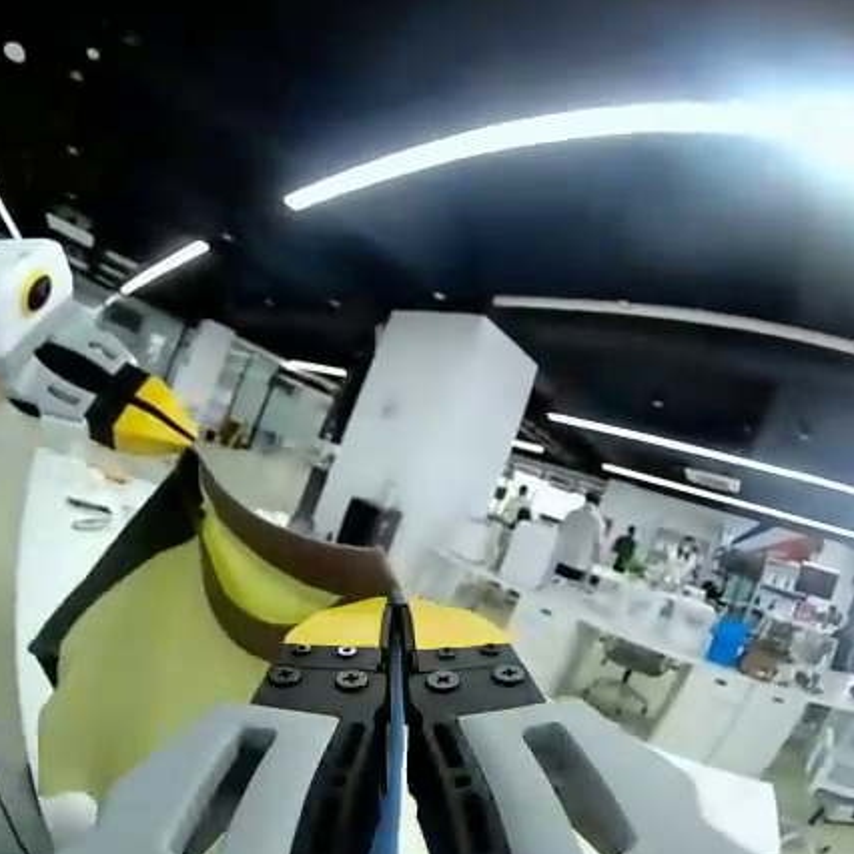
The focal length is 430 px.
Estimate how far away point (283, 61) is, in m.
1.555
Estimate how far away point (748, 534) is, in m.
5.053
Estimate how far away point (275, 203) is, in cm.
294.0
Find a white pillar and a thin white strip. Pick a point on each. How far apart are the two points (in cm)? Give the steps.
White pillar: pixel (444, 393), depth ≈ 327.2 cm
Thin white strip: pixel (734, 504), depth ≈ 516.6 cm
Offset across the image ≈ 531.8 cm
Depth offset = 516.6 − 327.2 = 189.4 cm
Distance = √(offset across the image² + depth offset²) = √(531.8² + 189.4²) = 564.5 cm
